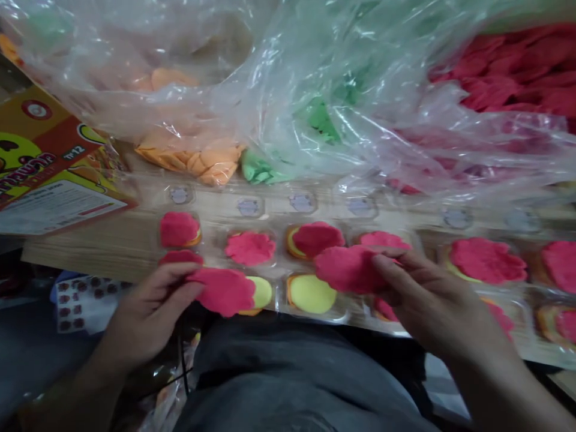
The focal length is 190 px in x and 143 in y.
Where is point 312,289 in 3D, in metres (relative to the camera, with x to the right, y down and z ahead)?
(0.029, 0.130, 0.276)

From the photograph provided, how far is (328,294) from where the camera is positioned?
0.281 meters

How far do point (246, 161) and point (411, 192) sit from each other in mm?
263

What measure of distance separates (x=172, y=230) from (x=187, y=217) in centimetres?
3.5

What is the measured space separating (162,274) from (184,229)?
0.441 feet

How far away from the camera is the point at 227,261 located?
0.256 metres

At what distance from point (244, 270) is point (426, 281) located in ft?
0.586

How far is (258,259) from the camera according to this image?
260 mm

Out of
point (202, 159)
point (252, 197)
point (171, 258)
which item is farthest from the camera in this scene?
point (252, 197)

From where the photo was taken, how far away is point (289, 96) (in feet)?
0.730

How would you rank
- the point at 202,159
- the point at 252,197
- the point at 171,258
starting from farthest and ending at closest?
the point at 252,197 > the point at 202,159 > the point at 171,258

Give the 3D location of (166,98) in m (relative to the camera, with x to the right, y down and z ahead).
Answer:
(-0.160, -0.214, 0.217)

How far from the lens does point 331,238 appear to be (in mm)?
293

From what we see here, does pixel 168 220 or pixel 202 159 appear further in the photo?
pixel 202 159

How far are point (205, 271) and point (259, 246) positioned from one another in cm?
12.5

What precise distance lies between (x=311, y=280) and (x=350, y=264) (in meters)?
0.083

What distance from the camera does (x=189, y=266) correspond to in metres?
0.145

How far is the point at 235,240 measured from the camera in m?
0.263

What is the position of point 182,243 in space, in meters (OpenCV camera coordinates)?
(-0.153, 0.055, 0.247)

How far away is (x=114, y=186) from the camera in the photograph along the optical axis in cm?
19.8

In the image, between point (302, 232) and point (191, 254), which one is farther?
point (302, 232)

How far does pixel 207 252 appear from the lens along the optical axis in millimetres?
263

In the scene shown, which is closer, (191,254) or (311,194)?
(191,254)
